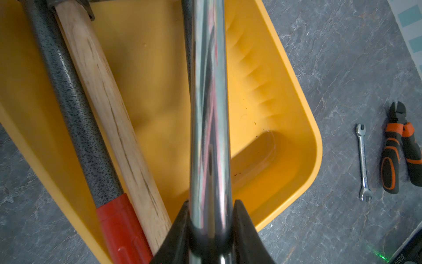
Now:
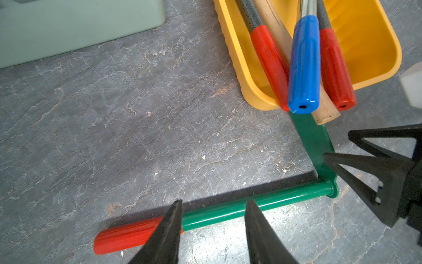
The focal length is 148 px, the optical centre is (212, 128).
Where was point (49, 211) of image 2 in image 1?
out of view
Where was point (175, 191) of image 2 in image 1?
out of view
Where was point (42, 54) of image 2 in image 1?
out of view
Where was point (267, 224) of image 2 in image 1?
moved
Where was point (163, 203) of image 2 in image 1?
out of view
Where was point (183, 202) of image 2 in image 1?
out of view
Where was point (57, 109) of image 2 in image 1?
out of view
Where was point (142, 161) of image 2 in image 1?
out of view
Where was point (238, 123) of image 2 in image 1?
hidden
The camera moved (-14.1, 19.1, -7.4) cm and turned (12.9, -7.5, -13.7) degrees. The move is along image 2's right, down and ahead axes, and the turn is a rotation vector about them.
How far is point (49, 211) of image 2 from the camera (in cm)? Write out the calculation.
In image 1: out of view, so can't triangulate
Estimated depth ~ 20.8 cm
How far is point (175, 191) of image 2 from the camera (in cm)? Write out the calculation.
In image 1: out of view, so can't triangulate
Estimated depth ~ 22.6 cm
